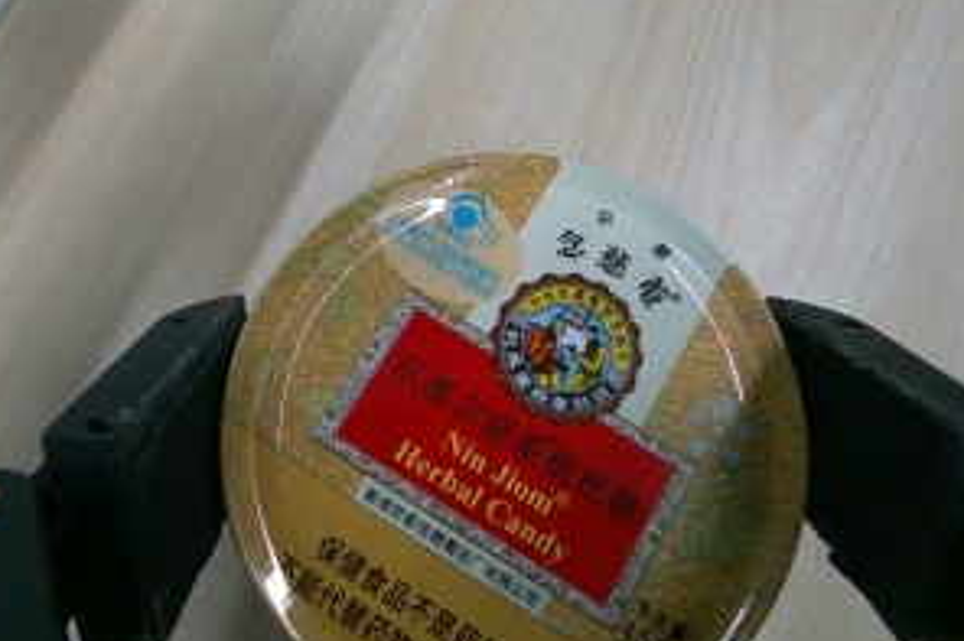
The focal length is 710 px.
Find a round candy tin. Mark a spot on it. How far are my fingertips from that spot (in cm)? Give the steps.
Where the fingertips would meet: at (500, 343), depth ~ 11.4 cm
Round candy tin: at (519, 460), depth ~ 7.7 cm
Forward = object depth - fingertip depth = 7.7 - 11.4 = -3.7 cm
Right of the fingertips ~ -0.1 cm
Down from the fingertips ~ 1.0 cm
Straight-line distance = sqrt(forward**2 + right**2 + down**2) = sqrt((-3.7)**2 + (-0.1)**2 + 1.0**2) = 3.8 cm
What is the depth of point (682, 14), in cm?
13.8
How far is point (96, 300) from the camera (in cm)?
11.5
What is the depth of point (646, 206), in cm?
8.2
